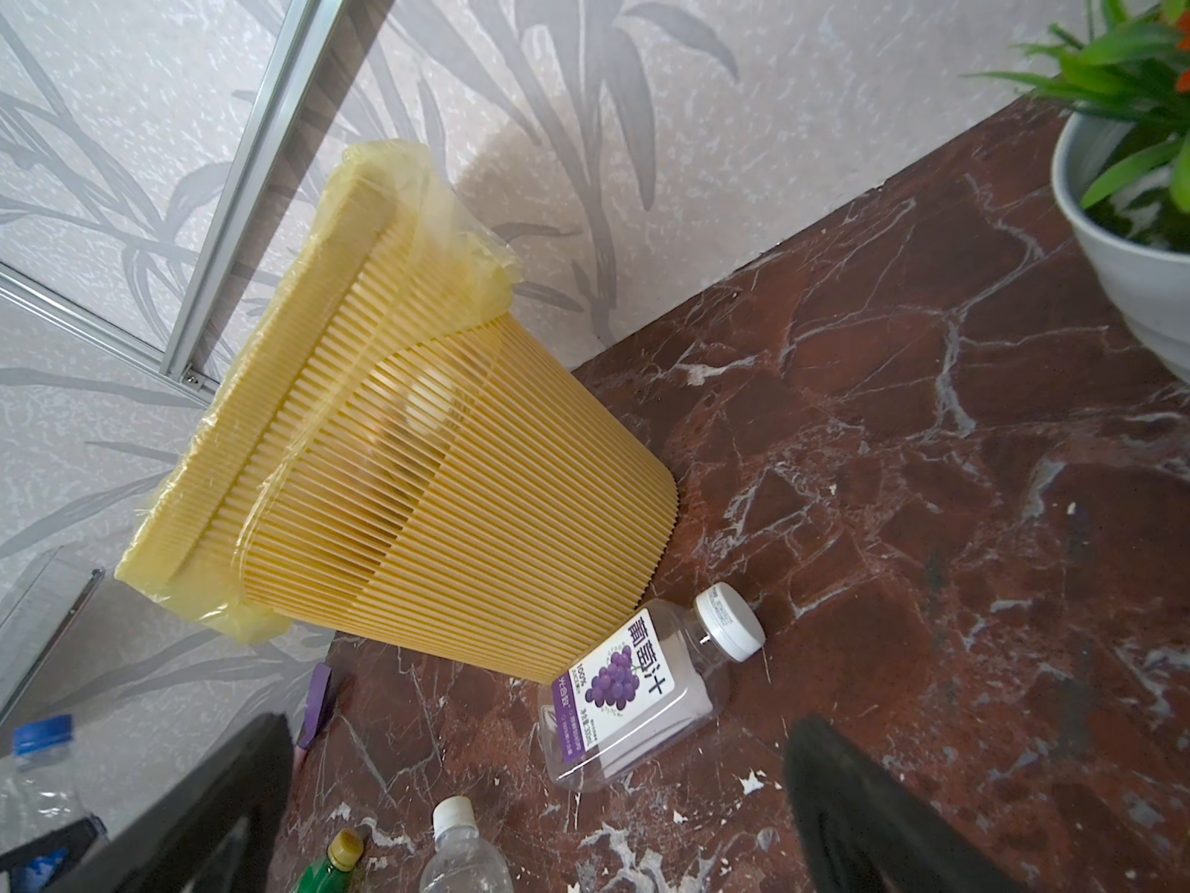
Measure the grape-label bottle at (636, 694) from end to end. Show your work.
Physical size: about 16.1 cm
Opposite edges: (548, 766), (747, 604)
Size in the image = sqrt((747 - 548)^2 + (766 - 604)^2) = 257 px
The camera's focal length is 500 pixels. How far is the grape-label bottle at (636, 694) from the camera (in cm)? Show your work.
Distance = focal length * physical size / size in the image = 500 * 16.1 / 257 = 31.3 cm
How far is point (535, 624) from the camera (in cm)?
34.3
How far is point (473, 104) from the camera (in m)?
0.436
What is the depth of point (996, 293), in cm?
29.1
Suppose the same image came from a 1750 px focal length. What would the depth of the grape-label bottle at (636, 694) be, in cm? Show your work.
Distance = focal length * physical size / size in the image = 1750 * 16.1 / 257 = 109.6 cm
